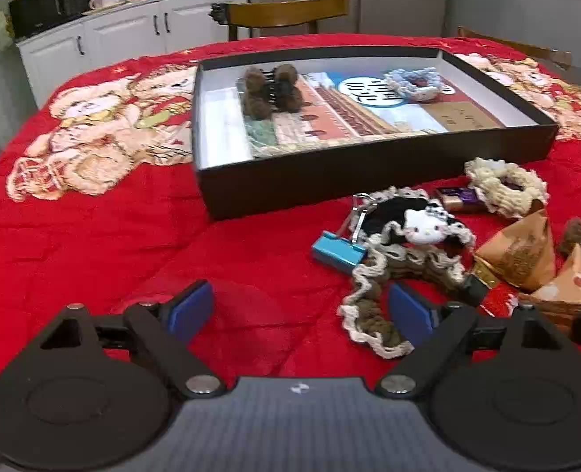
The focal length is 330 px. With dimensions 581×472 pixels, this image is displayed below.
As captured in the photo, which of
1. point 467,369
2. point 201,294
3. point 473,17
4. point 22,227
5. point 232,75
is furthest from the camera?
point 473,17

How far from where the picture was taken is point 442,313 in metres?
0.100

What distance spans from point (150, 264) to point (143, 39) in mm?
1698

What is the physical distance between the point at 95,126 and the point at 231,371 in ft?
1.027

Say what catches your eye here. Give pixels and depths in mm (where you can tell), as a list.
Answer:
- blue scrunchie (417, 81)
- cream scrunchie (508, 187): 210 mm
- wooden chair (289, 17): 910 mm
- brown fuzzy clip (279, 92): 278 mm
- black box (373, 178): 214 mm
- red bear-print cloth (103, 214): 216 mm

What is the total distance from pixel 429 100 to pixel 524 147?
124 millimetres

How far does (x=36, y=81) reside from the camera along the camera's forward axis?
4.339ft

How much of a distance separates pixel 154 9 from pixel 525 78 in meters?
1.636

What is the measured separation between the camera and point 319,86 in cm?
33.2

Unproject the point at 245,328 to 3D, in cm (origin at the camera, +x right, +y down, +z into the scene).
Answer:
(-2.2, 4.6, 15.9)

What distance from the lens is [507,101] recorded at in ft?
0.925

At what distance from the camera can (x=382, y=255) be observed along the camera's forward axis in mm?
167

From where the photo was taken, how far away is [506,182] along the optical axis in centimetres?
21.6

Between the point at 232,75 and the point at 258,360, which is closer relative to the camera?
the point at 258,360

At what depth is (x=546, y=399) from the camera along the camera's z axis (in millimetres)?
45

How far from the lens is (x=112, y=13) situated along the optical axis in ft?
3.984

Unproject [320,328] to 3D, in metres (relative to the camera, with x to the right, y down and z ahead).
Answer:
(0.014, 0.046, 0.158)

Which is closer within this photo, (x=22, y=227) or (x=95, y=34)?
(x=22, y=227)
